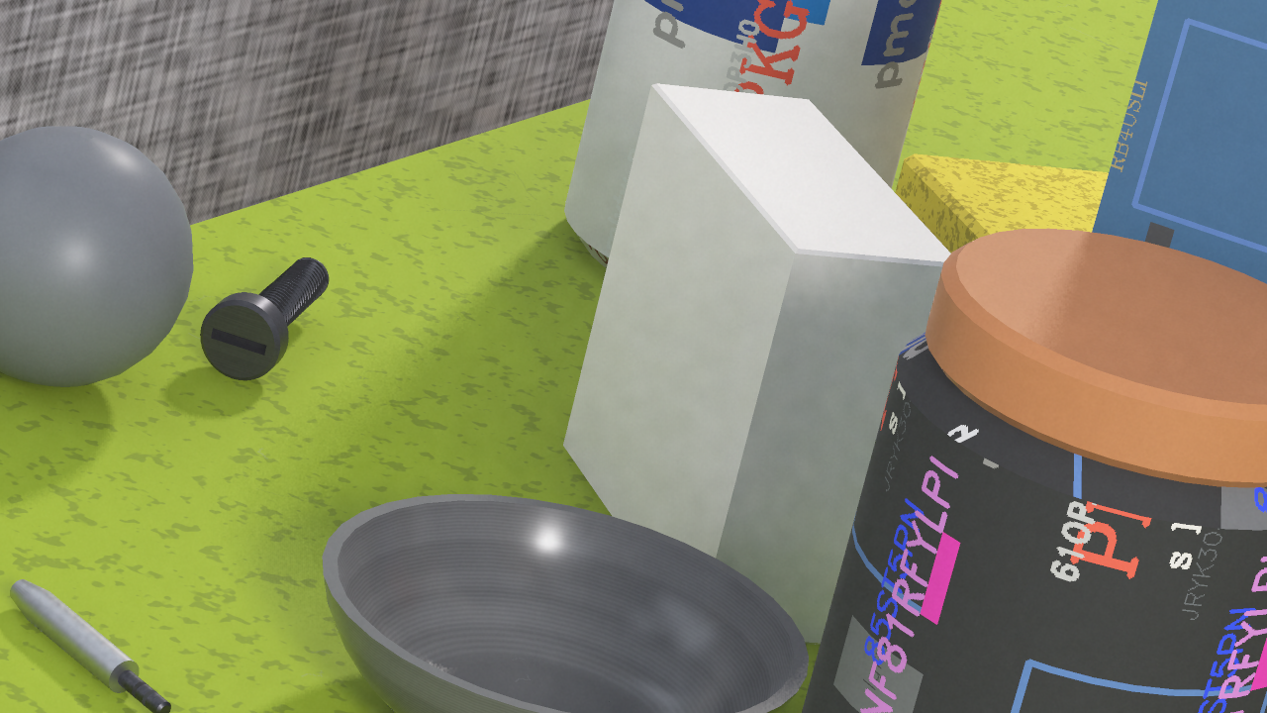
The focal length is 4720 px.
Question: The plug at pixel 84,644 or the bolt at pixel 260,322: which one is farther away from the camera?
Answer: That would be the bolt.

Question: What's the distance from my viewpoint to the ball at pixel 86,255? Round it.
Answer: The ball at pixel 86,255 sits about 100 centimeters away.

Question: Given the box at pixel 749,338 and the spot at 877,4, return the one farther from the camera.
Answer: The more distant is the spot at 877,4.

